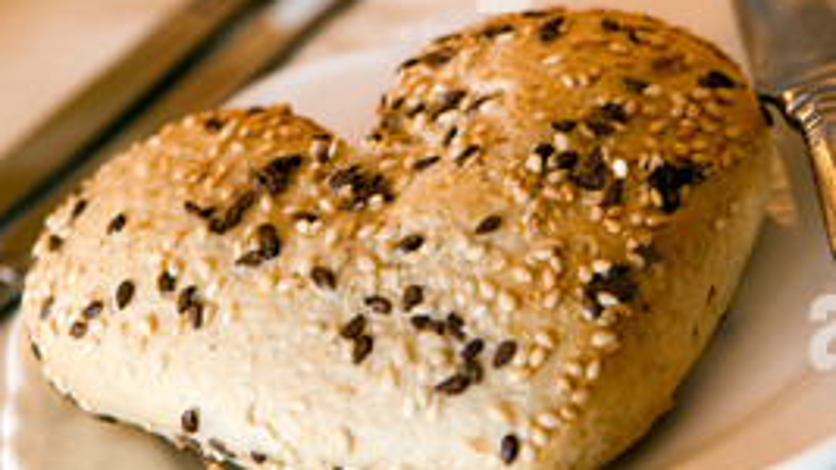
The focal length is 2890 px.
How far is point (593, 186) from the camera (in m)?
0.43
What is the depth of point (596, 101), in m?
0.45
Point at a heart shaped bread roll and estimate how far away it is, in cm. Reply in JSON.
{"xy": [418, 267], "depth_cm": 43.2}
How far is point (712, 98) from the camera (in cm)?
44.5
